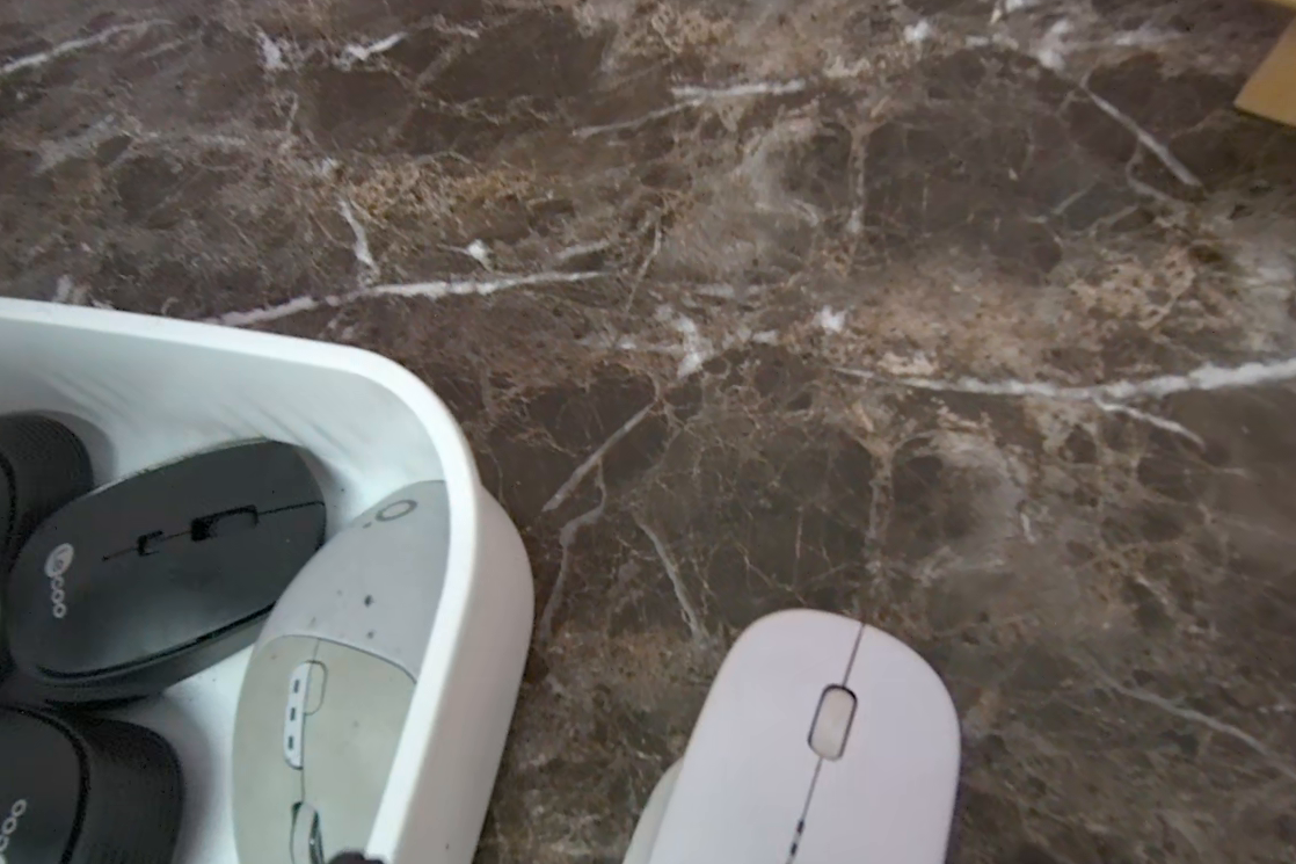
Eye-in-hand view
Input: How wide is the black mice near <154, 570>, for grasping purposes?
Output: Approximately 57 mm.
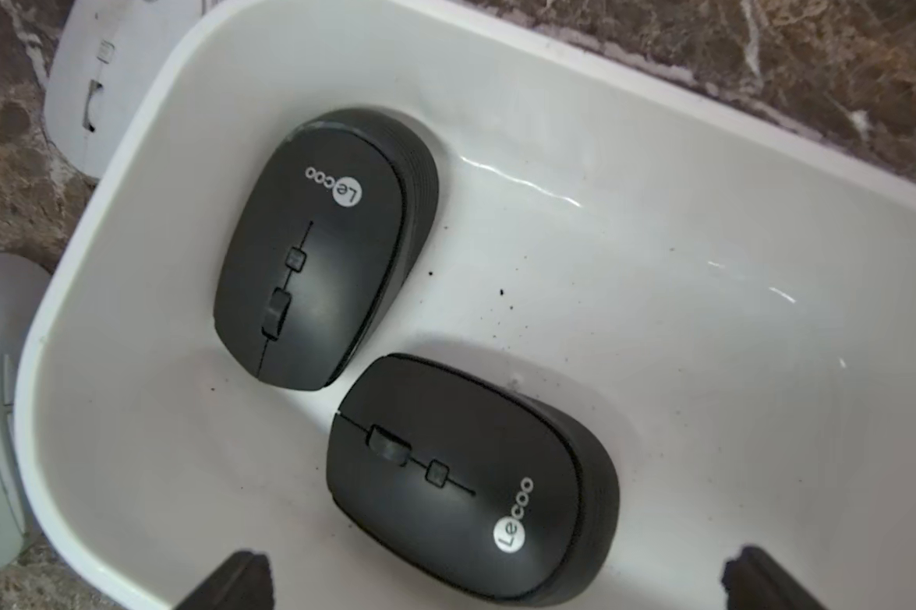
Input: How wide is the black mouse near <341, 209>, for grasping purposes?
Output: Approximately 60 mm.
